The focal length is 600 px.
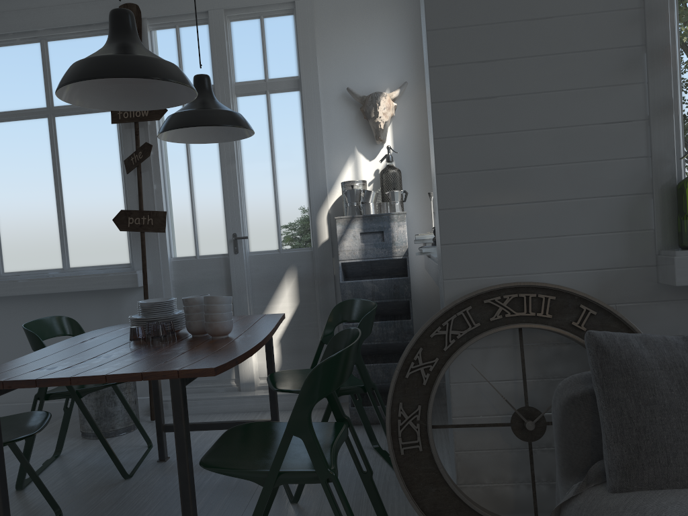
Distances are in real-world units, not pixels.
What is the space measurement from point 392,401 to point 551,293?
0.79 meters

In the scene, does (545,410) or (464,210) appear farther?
(464,210)

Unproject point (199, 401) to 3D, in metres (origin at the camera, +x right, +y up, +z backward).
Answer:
(-1.19, -1.10, -4.92)

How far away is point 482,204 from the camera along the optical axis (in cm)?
249

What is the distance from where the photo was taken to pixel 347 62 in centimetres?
482

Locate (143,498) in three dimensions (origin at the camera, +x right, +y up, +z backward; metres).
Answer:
(-1.12, -1.29, -3.34)

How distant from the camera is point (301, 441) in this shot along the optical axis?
2409mm

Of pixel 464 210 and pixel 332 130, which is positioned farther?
pixel 332 130

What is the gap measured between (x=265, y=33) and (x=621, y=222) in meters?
3.53

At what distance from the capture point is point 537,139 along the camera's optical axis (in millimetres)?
2453

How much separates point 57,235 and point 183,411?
360 centimetres

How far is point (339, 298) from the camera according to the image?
4.94m

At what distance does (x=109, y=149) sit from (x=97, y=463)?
261 centimetres

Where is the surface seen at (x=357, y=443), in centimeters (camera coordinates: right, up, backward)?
(6, -77, -263)

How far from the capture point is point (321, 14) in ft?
15.8

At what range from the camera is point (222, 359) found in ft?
7.84

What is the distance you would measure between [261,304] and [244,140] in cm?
138

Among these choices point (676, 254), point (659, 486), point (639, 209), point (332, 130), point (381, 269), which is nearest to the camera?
point (659, 486)

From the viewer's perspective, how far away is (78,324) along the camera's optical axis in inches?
164

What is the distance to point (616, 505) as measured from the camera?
70.6 inches

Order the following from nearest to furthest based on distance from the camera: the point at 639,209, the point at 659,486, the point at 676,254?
1. the point at 659,486
2. the point at 676,254
3. the point at 639,209

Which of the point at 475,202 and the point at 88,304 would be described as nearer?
the point at 475,202

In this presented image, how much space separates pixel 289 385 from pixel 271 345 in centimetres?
56
